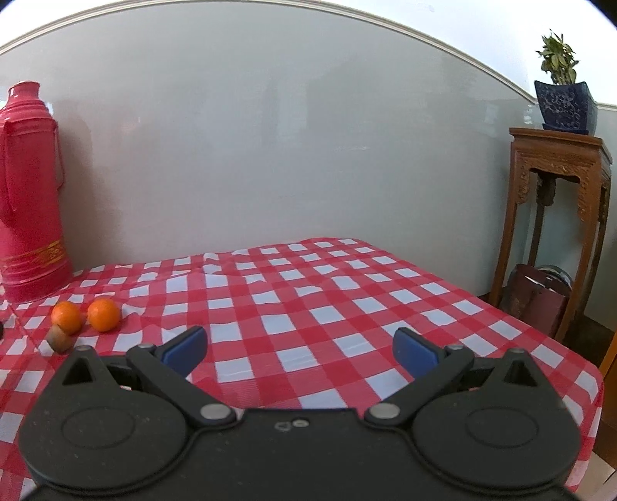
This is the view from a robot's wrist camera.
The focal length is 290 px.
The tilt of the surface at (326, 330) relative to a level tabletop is 0°.
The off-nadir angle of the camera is 72°.
